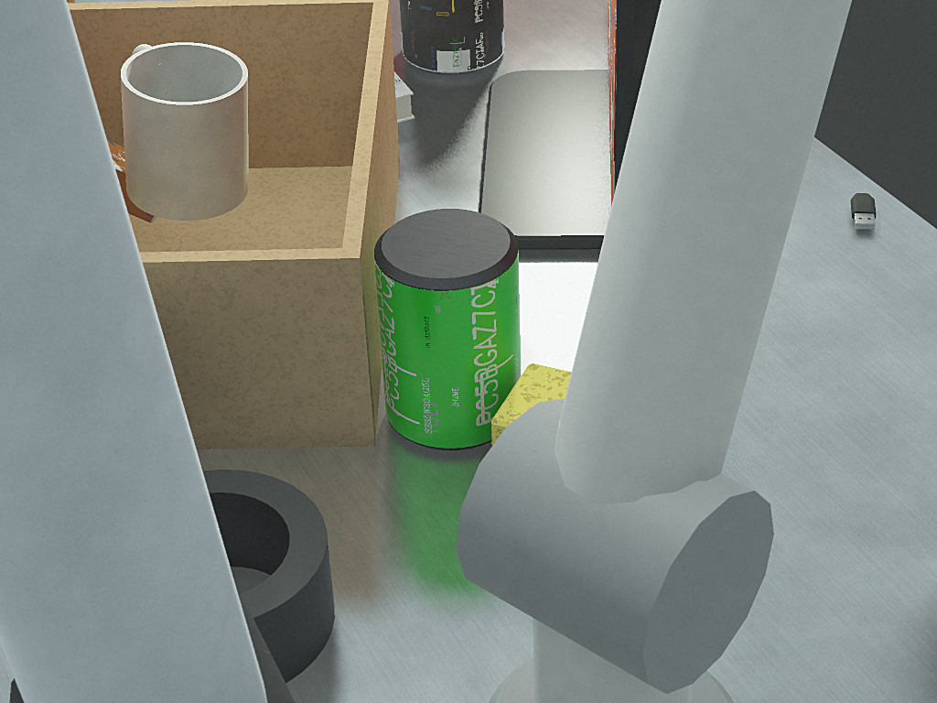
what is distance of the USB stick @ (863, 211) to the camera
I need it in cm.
117.2
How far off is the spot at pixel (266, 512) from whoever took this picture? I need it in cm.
90.6
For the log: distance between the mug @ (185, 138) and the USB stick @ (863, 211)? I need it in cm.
41.8
